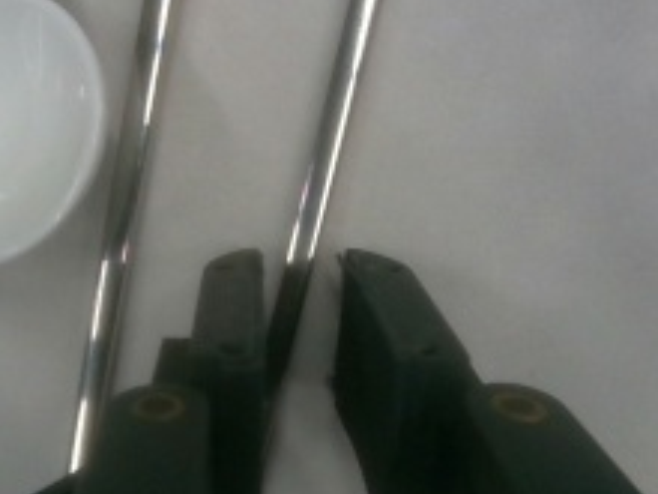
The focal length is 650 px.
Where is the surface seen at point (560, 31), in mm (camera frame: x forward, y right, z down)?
(114, 38, -36)

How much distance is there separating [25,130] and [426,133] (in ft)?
0.209

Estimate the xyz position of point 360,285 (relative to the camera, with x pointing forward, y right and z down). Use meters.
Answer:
(0.085, 0.004, 0.005)

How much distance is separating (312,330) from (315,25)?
0.168 feet

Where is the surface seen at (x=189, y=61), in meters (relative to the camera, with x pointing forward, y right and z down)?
(0.107, -0.024, -0.031)

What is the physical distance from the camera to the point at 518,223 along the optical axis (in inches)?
4.48

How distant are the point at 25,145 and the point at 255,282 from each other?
3.9 centimetres

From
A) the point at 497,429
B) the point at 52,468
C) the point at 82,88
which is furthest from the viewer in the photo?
the point at 52,468

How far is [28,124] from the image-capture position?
0.088m

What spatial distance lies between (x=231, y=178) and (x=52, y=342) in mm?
42

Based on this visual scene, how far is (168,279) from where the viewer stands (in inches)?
4.24

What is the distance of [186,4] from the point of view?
0.351 feet

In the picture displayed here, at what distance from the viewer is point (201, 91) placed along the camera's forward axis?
4.24 inches

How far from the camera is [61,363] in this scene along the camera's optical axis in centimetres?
10.6

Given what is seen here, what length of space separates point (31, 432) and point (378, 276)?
6.6 centimetres

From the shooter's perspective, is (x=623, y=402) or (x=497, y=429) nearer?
(x=497, y=429)

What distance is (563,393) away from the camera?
115 millimetres

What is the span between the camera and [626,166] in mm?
116

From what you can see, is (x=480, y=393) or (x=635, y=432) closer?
(x=480, y=393)

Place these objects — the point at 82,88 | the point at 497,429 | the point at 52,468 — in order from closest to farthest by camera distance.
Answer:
the point at 497,429, the point at 82,88, the point at 52,468

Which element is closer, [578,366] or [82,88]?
[82,88]

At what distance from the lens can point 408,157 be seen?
0.112m
